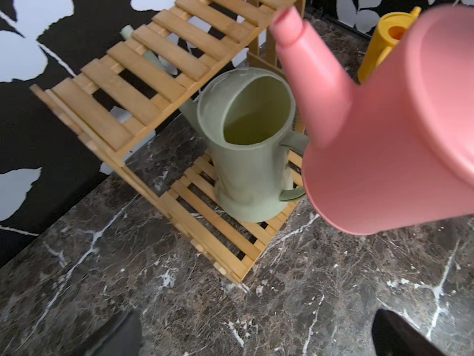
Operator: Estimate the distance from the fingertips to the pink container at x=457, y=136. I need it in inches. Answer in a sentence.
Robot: The separation between the fingertips and the pink container measures 3.9 inches.
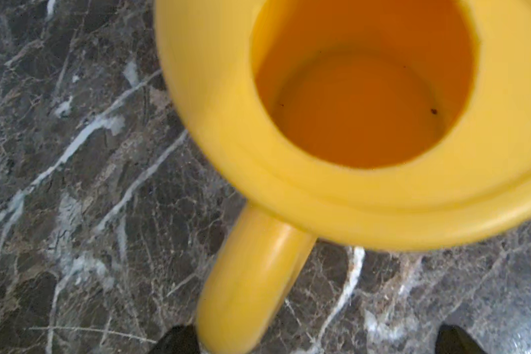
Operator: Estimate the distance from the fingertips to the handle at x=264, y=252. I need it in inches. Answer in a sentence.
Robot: The separation between the fingertips and the handle measures 1.7 inches.
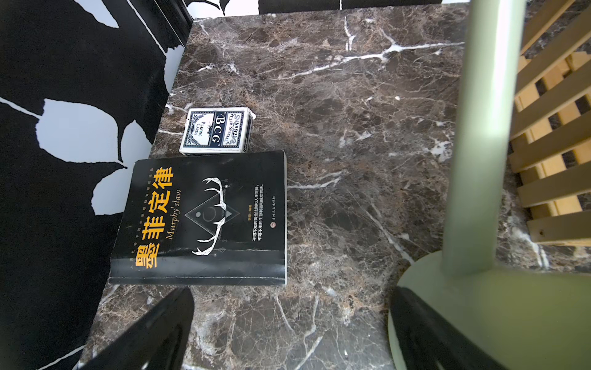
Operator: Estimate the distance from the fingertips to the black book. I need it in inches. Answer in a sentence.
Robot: The separation between the fingertips and the black book measures 7.2 inches.
